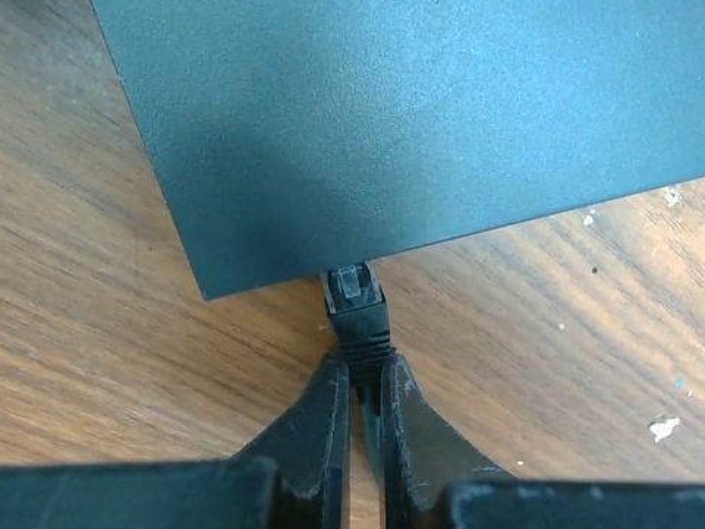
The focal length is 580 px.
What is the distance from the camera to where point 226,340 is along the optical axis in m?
0.145

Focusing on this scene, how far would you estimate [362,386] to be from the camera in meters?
0.142

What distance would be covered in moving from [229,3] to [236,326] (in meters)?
0.076

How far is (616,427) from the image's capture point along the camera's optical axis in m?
0.172

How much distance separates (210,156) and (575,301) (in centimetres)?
10.2

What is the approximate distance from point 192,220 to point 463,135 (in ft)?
0.168

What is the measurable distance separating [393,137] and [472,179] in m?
0.017

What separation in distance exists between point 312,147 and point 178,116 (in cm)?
2.3

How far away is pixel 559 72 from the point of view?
0.328 ft

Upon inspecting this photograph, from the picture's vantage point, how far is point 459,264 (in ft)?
0.471

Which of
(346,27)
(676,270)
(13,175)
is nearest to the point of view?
(346,27)

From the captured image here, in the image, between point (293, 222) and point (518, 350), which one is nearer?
point (293, 222)

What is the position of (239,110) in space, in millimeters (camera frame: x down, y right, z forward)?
(-26, -19, 99)

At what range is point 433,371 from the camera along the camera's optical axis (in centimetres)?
15.6

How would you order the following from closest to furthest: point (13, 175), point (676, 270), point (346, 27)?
point (346, 27), point (13, 175), point (676, 270)

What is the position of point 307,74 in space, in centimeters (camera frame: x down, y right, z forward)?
(-3.1, -0.7, 9.7)

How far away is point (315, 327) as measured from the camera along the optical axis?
0.146m

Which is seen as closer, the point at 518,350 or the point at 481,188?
the point at 481,188

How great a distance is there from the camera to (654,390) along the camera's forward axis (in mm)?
167

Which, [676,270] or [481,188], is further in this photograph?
[676,270]

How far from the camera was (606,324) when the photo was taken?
0.156 m

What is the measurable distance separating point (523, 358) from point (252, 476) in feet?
0.439

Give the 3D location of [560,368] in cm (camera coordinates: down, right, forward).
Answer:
(2.9, 5.9, 16.0)
